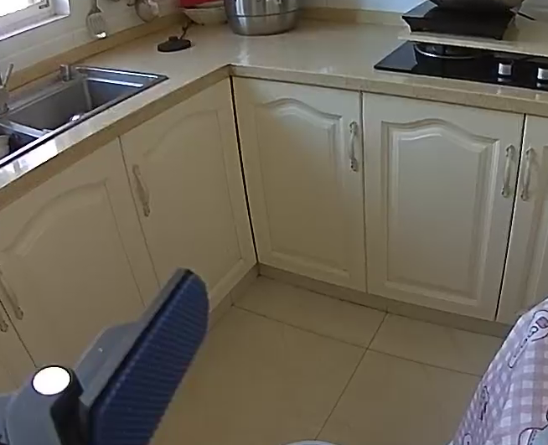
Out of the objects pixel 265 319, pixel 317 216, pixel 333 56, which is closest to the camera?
pixel 333 56

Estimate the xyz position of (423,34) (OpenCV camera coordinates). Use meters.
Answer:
(0.367, -0.469, 1.191)

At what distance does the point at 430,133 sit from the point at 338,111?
9.74 inches

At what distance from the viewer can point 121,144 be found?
3.739ft

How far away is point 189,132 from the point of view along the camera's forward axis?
1.34 metres

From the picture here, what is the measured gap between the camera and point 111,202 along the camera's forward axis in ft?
3.79

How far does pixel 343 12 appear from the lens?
1.73 m

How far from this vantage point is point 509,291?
4.344 feet

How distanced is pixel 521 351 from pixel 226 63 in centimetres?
111.3

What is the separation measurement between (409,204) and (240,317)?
701mm

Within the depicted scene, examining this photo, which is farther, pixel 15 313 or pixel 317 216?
pixel 317 216

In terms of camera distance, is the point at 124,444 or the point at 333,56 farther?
the point at 333,56

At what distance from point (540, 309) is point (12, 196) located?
3.033 feet

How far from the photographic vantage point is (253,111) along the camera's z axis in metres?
1.46

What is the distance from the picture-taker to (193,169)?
1.39 metres

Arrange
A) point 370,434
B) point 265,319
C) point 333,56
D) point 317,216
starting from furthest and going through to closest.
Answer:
1. point 265,319
2. point 317,216
3. point 333,56
4. point 370,434

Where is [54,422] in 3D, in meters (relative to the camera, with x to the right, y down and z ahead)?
(-0.040, 0.036, 0.081)

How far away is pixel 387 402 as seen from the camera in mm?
1345

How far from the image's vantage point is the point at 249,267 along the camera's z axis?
1.76 m

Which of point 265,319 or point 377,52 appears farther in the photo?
point 265,319

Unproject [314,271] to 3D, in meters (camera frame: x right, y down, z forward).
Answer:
(0.129, 0.161, 1.682)

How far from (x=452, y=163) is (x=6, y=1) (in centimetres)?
148.6

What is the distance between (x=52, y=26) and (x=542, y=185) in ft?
4.99
